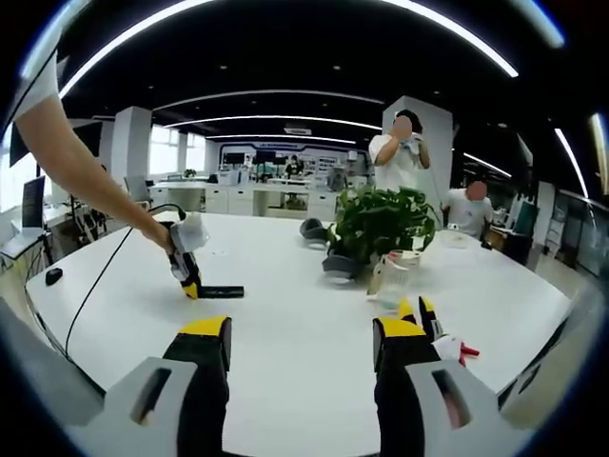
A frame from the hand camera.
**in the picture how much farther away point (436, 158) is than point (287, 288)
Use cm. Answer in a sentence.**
Taking point (287, 288) as the reference, point (436, 158) is farther away by 154.1 cm.

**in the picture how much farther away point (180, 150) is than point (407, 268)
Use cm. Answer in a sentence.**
Taking point (407, 268) as the reference, point (180, 150) is farther away by 362.4 cm.

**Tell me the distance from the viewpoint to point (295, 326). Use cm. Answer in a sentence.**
Point (295, 326) appears at a camera distance of 38.5 cm.

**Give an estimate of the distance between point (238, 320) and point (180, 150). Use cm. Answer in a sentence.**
The real-world distance between point (238, 320) and point (180, 150) is approximately 511.7 cm.

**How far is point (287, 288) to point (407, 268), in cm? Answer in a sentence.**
The real-world distance between point (287, 288) and point (407, 268) is approximately 30.8 cm.

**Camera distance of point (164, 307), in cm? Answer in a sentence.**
The camera is separated from point (164, 307) by 36.3 cm.

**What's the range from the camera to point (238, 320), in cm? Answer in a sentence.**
The camera is separated from point (238, 320) by 38.1 cm.

